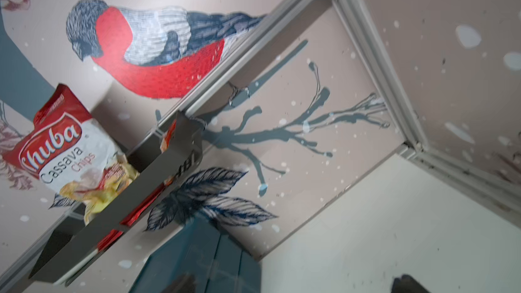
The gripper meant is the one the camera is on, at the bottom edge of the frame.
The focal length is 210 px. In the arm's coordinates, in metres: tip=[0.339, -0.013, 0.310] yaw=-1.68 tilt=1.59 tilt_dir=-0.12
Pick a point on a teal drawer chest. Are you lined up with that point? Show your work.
Teal drawer chest: pixel (215, 271)
Going straight down, the gripper lands: below the image
Error right in the image ≈ -0.308 m
Error up in the image ≈ 0.249 m
Image right, in the arm's axes = (cos(yaw), sin(yaw)) = (cos(-1.68), sin(-1.68)) = (-0.109, -0.994)
Image up, in the arm's axes = (-sin(yaw), cos(yaw)) = (0.994, -0.109)
Move = error right · image right + error up · image up = -0.308 · (-0.109, -0.994) + 0.249 · (0.994, -0.109) = (0.281, 0.279) m
New position = tip + move = (0.339, -0.013) + (0.281, 0.279) = (0.620, 0.266) m
Distance to move = √(0.281² + 0.279²) = 0.396 m
Lined up (within 0.02 m)? 0.396 ≥ 0.02, so no
